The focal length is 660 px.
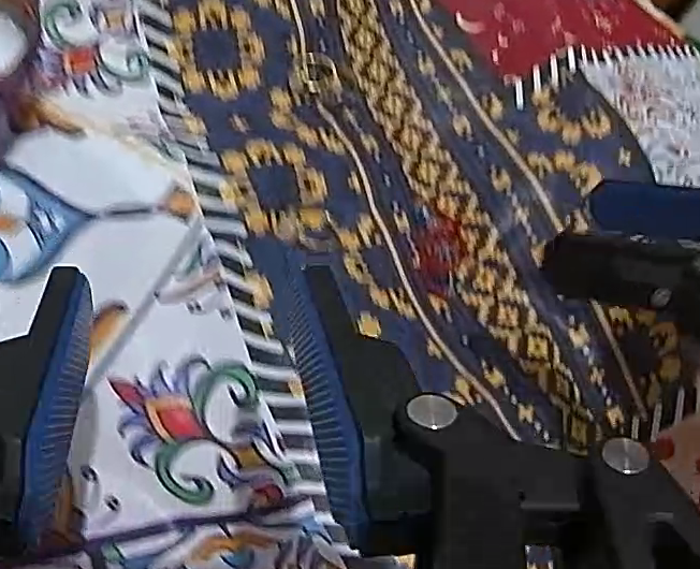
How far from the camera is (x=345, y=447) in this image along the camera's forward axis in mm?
88

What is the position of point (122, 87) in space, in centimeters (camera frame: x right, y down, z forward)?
(-8.2, -7.1, 22.2)

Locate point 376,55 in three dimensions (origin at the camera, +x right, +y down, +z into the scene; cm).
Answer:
(1.4, -10.2, 28.6)

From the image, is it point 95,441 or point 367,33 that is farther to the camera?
point 367,33

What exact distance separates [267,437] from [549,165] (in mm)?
155

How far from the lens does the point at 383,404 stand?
0.300 feet

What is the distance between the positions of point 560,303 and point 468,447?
0.594ft

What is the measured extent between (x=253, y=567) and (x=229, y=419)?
0.045m

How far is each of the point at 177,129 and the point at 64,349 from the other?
14.7 cm

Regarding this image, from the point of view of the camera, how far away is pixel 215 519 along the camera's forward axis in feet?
0.527

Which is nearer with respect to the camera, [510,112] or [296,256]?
[296,256]

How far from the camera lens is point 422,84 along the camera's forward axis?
11.27 inches

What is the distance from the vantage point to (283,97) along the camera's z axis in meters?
0.259

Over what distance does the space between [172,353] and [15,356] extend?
98mm

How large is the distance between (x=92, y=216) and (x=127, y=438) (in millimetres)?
72

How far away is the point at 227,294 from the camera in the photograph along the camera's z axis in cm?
20.0

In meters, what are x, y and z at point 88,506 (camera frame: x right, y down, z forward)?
(-0.059, 0.057, 0.147)

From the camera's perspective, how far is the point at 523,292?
25.1 cm

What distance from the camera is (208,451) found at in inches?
6.90

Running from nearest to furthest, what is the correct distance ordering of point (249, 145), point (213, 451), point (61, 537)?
point (61, 537) < point (213, 451) < point (249, 145)

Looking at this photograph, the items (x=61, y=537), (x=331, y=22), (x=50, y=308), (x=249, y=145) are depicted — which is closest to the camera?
(x=50, y=308)

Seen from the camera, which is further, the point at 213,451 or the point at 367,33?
the point at 367,33

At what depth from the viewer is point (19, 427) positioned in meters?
0.076
